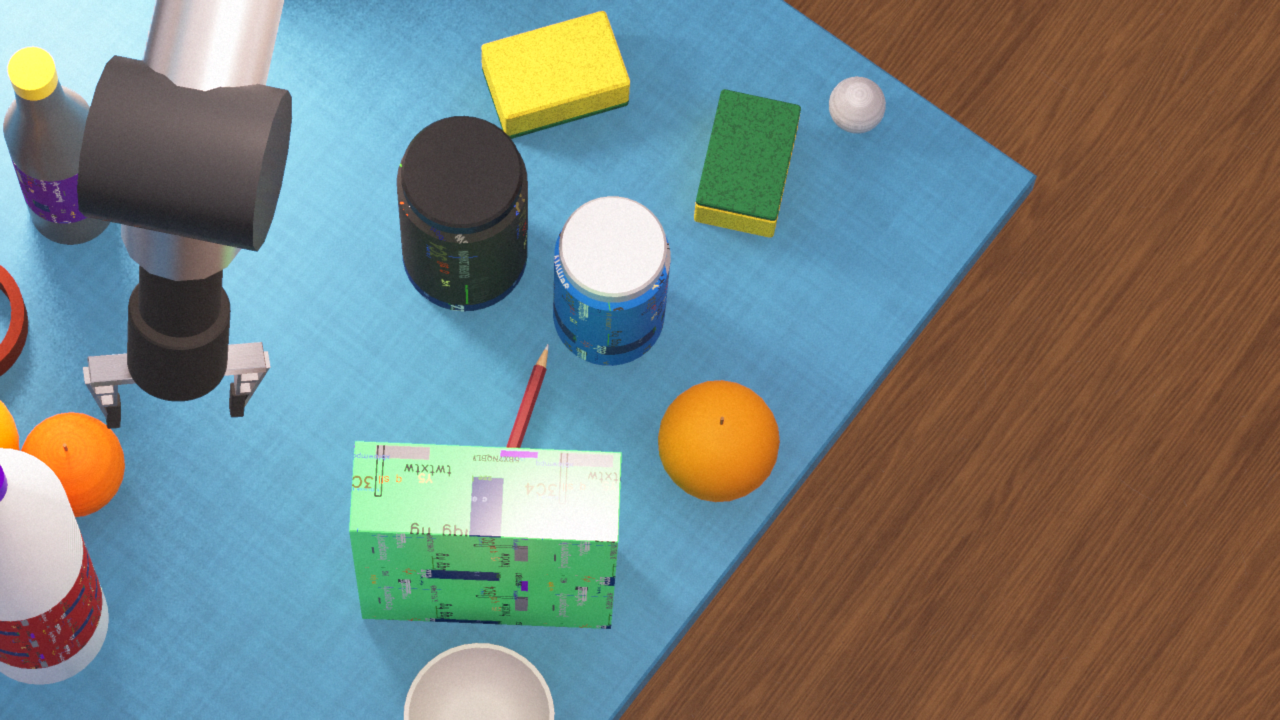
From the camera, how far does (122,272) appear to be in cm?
257.9

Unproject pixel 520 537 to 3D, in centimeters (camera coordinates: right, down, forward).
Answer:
(-7.4, 11.0, 231.4)

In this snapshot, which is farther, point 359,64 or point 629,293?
point 359,64

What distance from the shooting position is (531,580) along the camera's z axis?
2.40 m

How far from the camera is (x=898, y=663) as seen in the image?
3.36 m

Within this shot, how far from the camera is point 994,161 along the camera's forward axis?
2626 mm

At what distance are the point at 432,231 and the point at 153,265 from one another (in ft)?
1.41

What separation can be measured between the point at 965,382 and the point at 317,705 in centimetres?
112.2

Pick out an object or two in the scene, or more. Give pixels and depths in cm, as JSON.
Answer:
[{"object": "bottle", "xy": [48, 147], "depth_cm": 244.0}, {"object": "jar", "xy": [463, 213], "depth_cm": 243.5}]

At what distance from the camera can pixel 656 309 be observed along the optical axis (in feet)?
8.20

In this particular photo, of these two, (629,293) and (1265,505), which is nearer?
(629,293)

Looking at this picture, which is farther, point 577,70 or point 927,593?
point 927,593

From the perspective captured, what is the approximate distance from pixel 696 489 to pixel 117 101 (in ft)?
2.12

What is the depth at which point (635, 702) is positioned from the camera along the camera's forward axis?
3.34m

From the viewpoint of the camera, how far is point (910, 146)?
2628 mm

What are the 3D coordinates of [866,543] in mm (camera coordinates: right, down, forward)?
(206, 167, 3399)

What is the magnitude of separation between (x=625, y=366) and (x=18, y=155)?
436 millimetres

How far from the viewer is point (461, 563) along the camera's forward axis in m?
2.37
